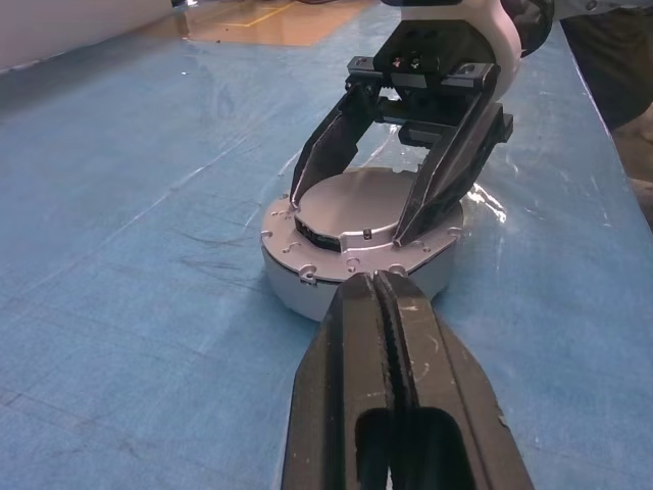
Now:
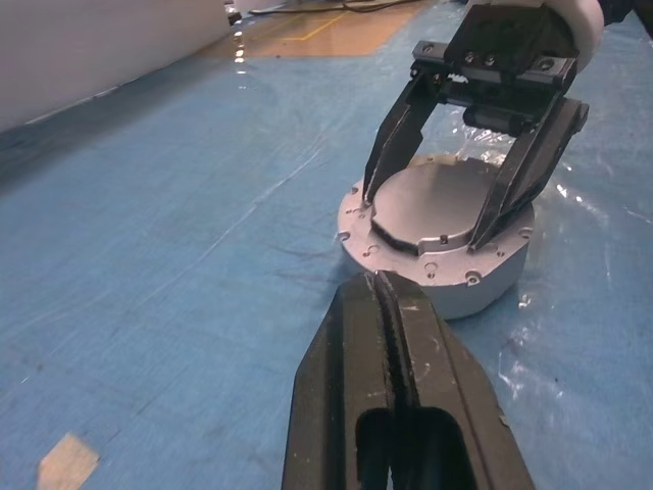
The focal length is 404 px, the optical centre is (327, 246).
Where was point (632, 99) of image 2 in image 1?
[545, 105]
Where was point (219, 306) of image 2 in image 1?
[115, 293]
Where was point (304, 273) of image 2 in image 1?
[208, 260]
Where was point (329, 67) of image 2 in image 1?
[268, 56]
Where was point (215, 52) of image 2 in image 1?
[152, 33]
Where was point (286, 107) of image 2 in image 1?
[218, 93]
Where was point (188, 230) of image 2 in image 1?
[94, 214]
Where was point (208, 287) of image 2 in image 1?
[106, 273]
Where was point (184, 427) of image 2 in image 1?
[56, 418]
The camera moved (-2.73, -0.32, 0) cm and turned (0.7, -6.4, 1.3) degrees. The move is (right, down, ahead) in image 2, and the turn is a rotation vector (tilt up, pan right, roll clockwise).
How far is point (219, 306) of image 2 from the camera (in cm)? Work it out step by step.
Same point in image 1: (115, 293)
Lens distortion: small
With the camera's turn undone = (115, 293) rotated by (-0.7, 6.4, -1.3) degrees = (170, 300)
Parallax in x = 170 - 219 = -49 px
Pixels from centre = 170 - 327 = -157 px
Depth = (focal length · move right - pixels from centre · move ahead) / parallax = (404 · (-2.73) - (-157) · 0) / (-49) = (-1102.92 - 0) / (-49) = -1102.92 / (-49) = 22.5 cm
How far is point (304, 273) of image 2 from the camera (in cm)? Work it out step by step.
Same point in image 1: (208, 260)
Lens distortion: small
With the camera's turn undone = (208, 260) rotated by (-0.7, 6.4, -1.3) degrees = (256, 267)
Parallax in x = 256 - 304 = -48 px
Pixels from centre = 256 - 327 = -71 px
Depth = (focal length · move right - pixels from centre · move ahead) / parallax = (404 · (-2.73) - (-71) · 0) / (-48) = (-1102.92 - 0) / (-48) = -1102.92 / (-48) = 23.0 cm
